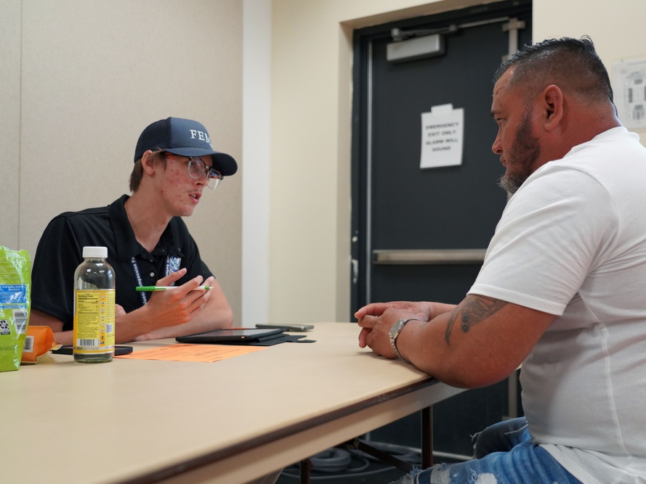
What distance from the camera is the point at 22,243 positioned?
2.27m

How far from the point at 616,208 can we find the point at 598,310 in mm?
167

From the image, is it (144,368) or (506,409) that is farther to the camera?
(506,409)

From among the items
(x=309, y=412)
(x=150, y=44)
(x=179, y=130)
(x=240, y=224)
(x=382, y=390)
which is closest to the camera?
(x=309, y=412)

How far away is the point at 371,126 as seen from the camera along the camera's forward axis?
11.6ft

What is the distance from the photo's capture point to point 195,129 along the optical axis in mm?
2044

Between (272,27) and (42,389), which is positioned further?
(272,27)

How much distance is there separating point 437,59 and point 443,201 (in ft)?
2.55

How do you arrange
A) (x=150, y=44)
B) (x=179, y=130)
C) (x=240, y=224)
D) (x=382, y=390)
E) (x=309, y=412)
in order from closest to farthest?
(x=309, y=412), (x=382, y=390), (x=179, y=130), (x=150, y=44), (x=240, y=224)

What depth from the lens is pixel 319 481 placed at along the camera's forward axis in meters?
2.83

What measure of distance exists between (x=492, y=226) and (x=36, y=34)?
7.38 ft

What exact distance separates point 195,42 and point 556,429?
2.64 m

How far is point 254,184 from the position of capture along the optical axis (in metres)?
3.49

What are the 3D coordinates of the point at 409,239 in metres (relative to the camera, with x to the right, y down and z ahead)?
(0.48, -0.01, 3.41)

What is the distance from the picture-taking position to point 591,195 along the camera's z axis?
3.17 ft

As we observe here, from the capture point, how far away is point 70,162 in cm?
245

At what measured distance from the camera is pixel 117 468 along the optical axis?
1.78 feet

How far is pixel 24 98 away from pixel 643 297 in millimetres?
2169

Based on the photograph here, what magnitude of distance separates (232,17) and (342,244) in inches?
53.8

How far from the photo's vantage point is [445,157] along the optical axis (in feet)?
10.8

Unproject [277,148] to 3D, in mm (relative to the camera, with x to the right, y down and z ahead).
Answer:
(-264, -550, 3597)

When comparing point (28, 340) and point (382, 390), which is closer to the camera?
point (382, 390)

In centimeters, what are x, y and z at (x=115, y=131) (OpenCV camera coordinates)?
(-89, -47, 263)
